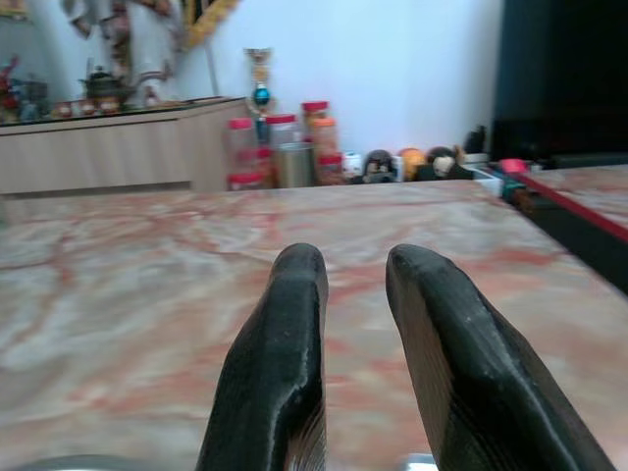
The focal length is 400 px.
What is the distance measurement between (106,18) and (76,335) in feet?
3.439

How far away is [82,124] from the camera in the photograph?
865mm

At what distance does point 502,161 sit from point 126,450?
3.506 ft

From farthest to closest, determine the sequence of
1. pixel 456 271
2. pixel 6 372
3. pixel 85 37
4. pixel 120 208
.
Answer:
pixel 85 37 > pixel 120 208 > pixel 6 372 > pixel 456 271

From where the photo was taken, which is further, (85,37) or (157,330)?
(85,37)

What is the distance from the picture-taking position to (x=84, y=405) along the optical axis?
0.872ft

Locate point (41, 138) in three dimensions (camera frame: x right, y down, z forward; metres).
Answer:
(-0.617, -0.208, 0.889)

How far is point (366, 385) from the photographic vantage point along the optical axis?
257mm

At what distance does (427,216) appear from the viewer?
55.8 centimetres

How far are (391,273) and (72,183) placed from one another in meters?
1.027

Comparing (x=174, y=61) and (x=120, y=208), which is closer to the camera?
(x=120, y=208)

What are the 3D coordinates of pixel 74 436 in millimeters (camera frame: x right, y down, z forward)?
(-148, 126, 242)

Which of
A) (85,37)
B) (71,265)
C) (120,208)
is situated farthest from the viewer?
(85,37)

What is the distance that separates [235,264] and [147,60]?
35.77 inches

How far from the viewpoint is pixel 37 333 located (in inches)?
13.97

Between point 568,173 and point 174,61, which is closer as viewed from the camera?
point 568,173

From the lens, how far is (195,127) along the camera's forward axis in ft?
3.008

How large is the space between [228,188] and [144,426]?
2.959ft

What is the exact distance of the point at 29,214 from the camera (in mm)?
971

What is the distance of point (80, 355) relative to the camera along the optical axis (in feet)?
1.043

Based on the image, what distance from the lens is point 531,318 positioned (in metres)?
0.318

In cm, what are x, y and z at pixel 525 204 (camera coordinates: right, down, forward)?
(48.3, -6.1, 90.4)

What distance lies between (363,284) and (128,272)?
0.277m
